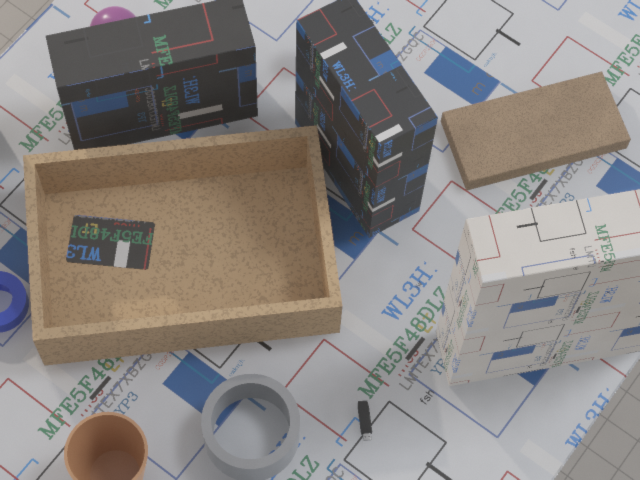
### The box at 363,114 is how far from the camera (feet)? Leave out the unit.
4.6

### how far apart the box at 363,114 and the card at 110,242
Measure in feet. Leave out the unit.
1.1

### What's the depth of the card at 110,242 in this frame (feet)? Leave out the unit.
5.1

